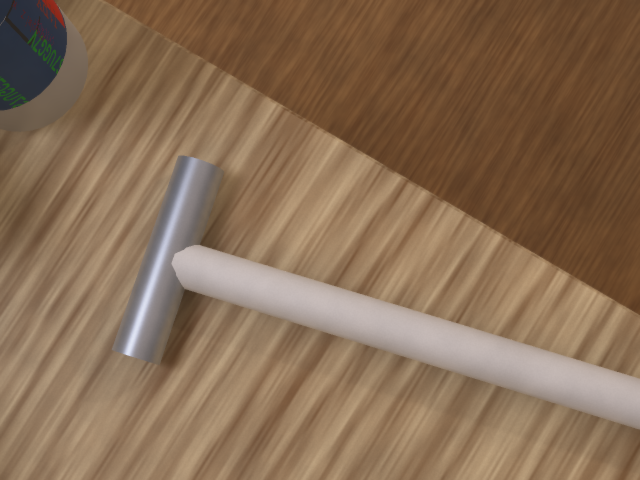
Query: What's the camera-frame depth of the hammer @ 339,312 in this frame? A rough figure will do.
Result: ~55 cm
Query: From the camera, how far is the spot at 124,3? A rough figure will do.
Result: ~144 cm
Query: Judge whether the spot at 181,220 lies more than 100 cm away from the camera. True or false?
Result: false
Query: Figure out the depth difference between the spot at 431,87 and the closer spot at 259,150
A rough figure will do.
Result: ~79 cm
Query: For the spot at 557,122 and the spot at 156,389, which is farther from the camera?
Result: the spot at 557,122
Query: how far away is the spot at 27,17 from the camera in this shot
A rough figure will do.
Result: ~52 cm
